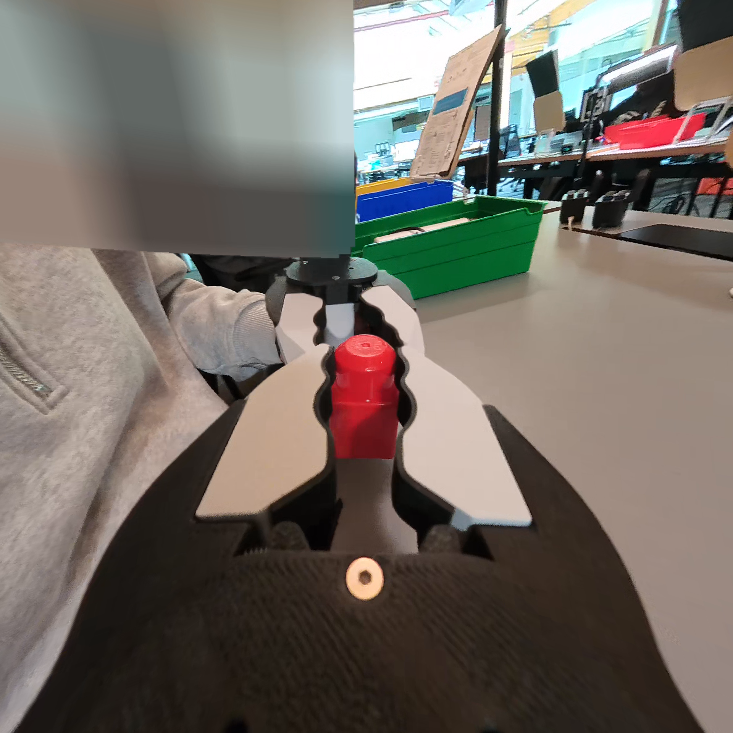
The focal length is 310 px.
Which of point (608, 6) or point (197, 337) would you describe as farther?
point (608, 6)

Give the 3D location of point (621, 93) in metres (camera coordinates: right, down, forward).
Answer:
(1.760, -1.884, 2.121)

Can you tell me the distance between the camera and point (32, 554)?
0.138 meters

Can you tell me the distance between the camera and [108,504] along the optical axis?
0.624ft

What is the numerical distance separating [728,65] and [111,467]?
7.806 feet

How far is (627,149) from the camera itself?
5.726 ft

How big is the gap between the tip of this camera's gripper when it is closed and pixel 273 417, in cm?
6.6

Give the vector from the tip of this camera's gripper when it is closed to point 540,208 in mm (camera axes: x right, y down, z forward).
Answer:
(256, -224, 305)

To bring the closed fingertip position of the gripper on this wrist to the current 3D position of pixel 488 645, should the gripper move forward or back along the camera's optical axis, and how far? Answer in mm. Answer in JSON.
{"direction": "back", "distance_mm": 102}

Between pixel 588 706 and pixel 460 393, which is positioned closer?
pixel 588 706

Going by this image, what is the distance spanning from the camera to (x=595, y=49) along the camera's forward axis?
4.849 m

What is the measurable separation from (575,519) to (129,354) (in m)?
0.279

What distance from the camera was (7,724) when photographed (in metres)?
0.121

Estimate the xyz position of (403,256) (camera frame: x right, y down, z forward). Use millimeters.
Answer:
(54, -161, 448)

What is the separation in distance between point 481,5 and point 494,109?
5.240 meters

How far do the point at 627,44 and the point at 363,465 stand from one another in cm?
788.5

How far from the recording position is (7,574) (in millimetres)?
128

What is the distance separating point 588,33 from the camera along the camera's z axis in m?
4.809

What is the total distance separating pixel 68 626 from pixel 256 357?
9.05 inches

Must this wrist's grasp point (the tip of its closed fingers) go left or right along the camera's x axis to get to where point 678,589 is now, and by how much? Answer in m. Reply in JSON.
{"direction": "right", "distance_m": 0.151}

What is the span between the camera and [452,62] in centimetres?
118.8

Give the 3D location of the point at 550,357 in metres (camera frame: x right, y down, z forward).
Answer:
(0.189, -0.010, 0.315)

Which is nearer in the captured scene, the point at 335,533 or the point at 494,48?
the point at 335,533

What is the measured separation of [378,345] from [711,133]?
7.361 feet

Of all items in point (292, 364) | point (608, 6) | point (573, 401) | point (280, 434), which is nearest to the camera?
point (280, 434)

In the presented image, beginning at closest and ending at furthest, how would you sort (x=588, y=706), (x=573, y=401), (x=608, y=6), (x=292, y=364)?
1. (x=588, y=706)
2. (x=292, y=364)
3. (x=573, y=401)
4. (x=608, y=6)

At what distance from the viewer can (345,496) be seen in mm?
225
